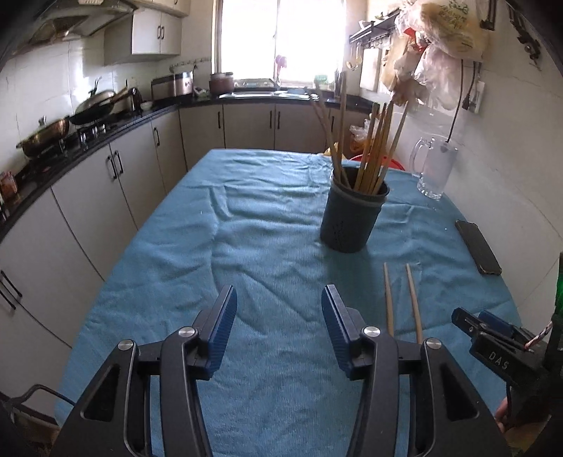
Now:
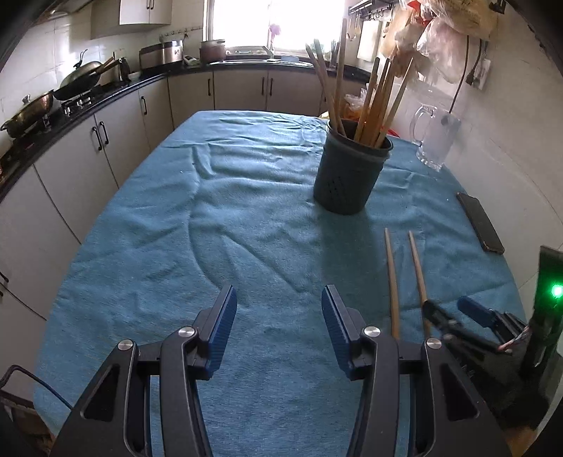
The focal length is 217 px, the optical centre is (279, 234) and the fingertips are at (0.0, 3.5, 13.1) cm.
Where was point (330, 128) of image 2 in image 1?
[334, 176]
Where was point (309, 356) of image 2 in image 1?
[316, 373]
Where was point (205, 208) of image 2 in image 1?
[225, 248]
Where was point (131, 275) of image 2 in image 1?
[161, 305]
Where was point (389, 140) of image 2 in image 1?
[387, 182]
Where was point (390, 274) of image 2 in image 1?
[388, 304]
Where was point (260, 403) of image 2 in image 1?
[275, 412]
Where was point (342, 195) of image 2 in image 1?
[345, 236]
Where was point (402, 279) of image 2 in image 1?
[398, 307]
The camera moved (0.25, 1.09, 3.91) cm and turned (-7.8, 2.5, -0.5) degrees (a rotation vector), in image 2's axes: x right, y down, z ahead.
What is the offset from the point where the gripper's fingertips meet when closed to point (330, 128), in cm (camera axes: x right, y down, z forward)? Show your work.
Match in image 1: (334, 176)
Lens distortion: too large to triangulate
Estimated depth ≈ 20.8 cm
Right of the camera ≈ 5.5 cm
Down from the camera ≈ -11.3 cm
Offset = (right, down, depth) - fingertips = (5.5, -11.3, 20.8) - (0.0, 3.5, 13.1) = (5.5, -14.8, 7.7) cm
Would the fingertips close on that exact spot? no
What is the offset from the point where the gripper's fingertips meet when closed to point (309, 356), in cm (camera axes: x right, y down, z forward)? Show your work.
Match in image 1: (316, 373)
Lens distortion: too large to triangulate
Estimated depth ≈ 15.5 cm
Right of the camera ≈ 2.4 cm
Down from the camera ≈ 9.9 cm
Offset = (right, down, depth) - fingertips = (2.4, 9.9, 15.5) - (0.0, 3.5, 13.1) = (2.4, 6.4, 2.4) cm
Would the fingertips close on that exact spot? no
